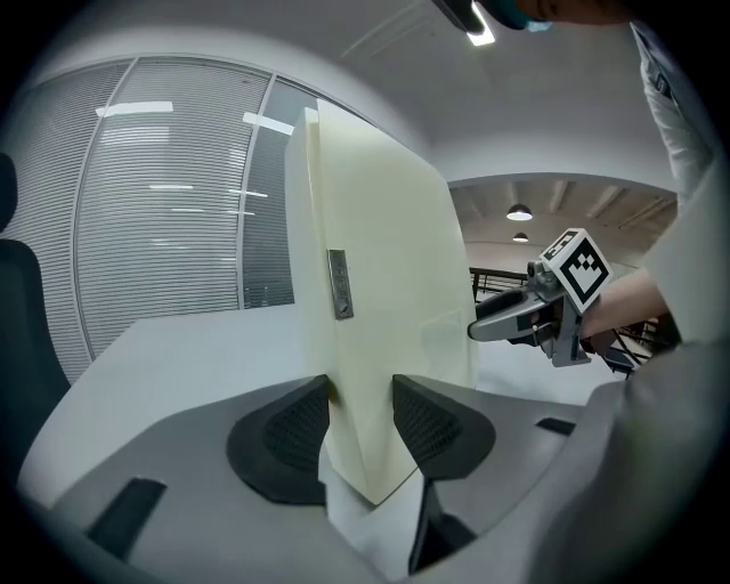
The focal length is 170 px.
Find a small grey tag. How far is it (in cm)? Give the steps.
Pixel: (339, 285)
Opposite edges: (335, 250), (344, 318)
Size in the image = √((344 − 335)² + (318 − 250)²) = 69 px
Physical size ≈ 4.0 cm
Distance = focal length × physical size ÷ size in the image = 170 × 4.0 ÷ 69 = 9.9 cm
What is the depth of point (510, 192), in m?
2.612
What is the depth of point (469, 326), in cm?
17.4
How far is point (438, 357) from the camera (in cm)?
13.6
